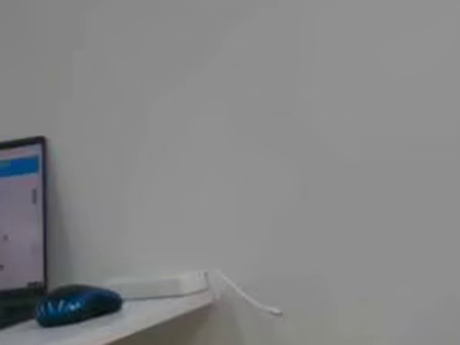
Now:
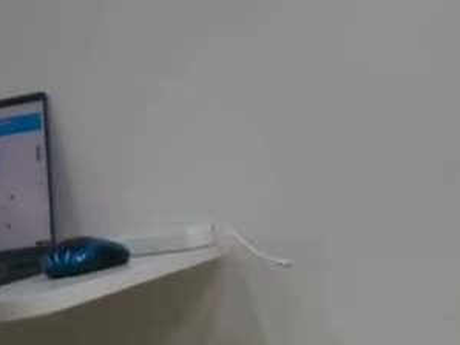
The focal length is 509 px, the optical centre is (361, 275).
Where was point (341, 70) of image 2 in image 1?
[336, 124]
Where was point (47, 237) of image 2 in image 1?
[39, 279]
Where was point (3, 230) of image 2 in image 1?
out of view
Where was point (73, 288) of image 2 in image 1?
[67, 340]
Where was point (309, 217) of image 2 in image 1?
[301, 265]
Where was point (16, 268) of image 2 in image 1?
[7, 312]
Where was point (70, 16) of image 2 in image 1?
[73, 64]
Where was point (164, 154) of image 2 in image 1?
[160, 200]
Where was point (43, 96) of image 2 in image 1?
[42, 140]
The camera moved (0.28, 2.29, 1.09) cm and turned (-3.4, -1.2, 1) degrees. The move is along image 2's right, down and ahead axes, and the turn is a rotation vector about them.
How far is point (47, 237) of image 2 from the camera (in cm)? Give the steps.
In image 1: (39, 279)
Lens distortion: small
With the camera's turn undone = (39, 279) rotated by (3.4, 1.2, -1) degrees = (53, 254)
Shift in y = 254 - 237 = 17 px
Pixels from centre = 254 - 275 = -21 px
Depth = (focal length × move down - pixels from centre × move ahead) / shift = (509 × 2.29 - (-21) × 1.09) / 17 = (1165.61 - (-22.89)) / 17 = 1188.5 / 17 = 69.9 cm
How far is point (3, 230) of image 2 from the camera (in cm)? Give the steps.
In image 1: out of view, so can't triangulate
Depth ≈ 70.8 cm
